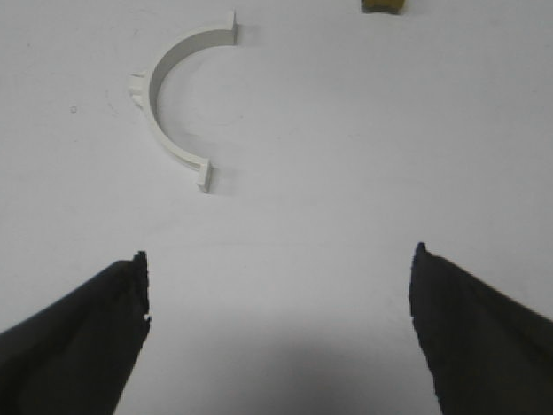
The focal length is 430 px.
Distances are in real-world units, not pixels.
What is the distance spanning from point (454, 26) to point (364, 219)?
0.619 feet

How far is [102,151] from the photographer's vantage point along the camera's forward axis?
1.103 feet

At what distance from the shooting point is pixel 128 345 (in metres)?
0.105

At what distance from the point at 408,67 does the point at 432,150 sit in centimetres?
7.4

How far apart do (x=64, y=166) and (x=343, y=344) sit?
0.801 ft

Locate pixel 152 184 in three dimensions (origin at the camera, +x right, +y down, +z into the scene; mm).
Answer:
(-94, -17, 330)

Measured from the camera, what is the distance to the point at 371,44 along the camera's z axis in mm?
361

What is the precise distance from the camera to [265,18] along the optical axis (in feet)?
1.208

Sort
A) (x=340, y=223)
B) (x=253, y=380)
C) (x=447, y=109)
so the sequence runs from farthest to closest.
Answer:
(x=447, y=109)
(x=340, y=223)
(x=253, y=380)

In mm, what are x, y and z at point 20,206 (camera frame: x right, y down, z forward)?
(-190, -1, 325)

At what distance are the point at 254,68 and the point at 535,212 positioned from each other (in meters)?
0.242

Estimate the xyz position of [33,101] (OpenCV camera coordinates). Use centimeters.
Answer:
(-19.4, -8.5, 34.6)

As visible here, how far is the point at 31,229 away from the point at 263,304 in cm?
17.8

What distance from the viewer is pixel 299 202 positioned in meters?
0.328

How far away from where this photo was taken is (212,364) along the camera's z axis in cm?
30.1

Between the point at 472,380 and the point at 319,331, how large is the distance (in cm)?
22.4

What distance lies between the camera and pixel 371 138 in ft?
1.115

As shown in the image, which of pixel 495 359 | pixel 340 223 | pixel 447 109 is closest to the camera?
pixel 495 359

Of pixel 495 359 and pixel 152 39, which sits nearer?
pixel 495 359

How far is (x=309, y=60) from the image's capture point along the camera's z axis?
1.172 feet

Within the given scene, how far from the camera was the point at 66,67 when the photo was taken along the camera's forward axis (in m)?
0.353

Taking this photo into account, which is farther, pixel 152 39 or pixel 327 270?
pixel 152 39

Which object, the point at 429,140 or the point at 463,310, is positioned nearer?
the point at 463,310
